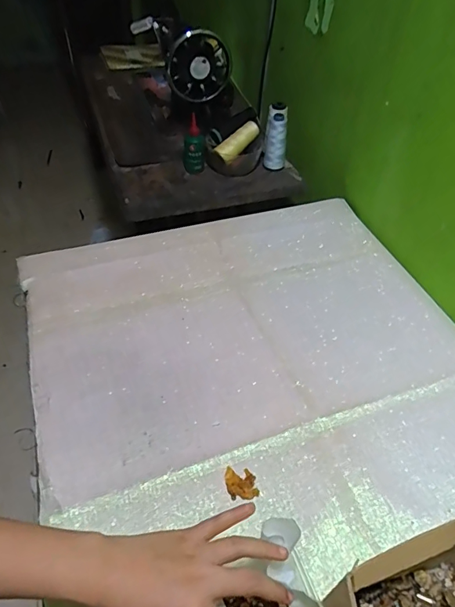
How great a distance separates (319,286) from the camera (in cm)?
70.8

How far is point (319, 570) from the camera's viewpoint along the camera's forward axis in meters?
0.43

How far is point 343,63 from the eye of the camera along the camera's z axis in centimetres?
78.8

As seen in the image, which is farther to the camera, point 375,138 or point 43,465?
point 375,138

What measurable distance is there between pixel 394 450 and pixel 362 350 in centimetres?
15.0

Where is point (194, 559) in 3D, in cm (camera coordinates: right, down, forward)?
(-2.6, 19.9, 34.1)

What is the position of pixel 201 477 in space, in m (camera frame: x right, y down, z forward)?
(-0.030, 0.198, 0.499)

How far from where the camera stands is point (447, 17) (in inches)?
21.68

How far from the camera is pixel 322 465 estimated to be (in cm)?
51.3

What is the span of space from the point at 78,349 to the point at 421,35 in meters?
0.64

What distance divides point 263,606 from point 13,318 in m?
1.52

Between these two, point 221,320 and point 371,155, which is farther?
point 371,155

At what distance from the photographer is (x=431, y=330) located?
0.65 metres

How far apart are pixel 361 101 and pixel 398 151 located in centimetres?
12.4

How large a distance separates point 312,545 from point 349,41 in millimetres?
778

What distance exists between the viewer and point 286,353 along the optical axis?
0.62 m

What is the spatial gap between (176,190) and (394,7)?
0.47 metres

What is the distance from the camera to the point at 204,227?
79.6 centimetres

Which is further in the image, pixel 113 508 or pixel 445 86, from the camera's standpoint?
pixel 445 86

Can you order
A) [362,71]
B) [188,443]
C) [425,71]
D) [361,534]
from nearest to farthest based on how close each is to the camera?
[361,534], [188,443], [425,71], [362,71]

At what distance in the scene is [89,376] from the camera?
0.59 metres

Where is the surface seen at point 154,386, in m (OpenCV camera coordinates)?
(-0.096, 0.109, 0.576)

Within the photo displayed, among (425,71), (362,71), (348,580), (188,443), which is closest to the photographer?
(348,580)
